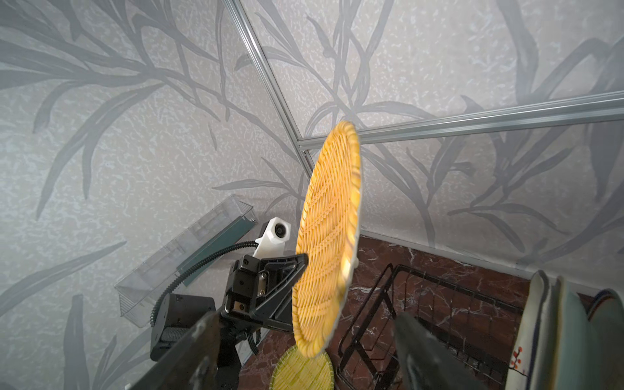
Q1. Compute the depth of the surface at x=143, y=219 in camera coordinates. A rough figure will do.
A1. 22 in

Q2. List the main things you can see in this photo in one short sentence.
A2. A robot gripper, two yellow woven trays, a black wire rack, some plates, a clear container and metal rails are in view against patterned wallpaper.

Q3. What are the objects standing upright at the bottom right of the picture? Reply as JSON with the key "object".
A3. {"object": "plates"}

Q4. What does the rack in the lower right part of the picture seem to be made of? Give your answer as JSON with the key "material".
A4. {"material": "metal wire"}

